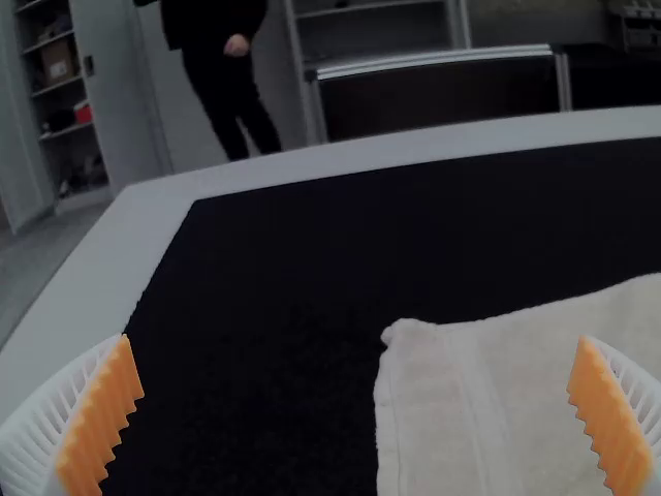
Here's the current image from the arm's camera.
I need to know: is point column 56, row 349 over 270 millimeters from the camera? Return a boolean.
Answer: True
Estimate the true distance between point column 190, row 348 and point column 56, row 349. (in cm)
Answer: 18.1 centimeters
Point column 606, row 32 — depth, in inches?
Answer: 142.8 inches
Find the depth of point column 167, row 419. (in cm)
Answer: 41.4 centimeters
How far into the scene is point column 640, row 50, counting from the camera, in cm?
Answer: 347.0 centimeters
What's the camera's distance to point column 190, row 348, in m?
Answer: 0.503 meters
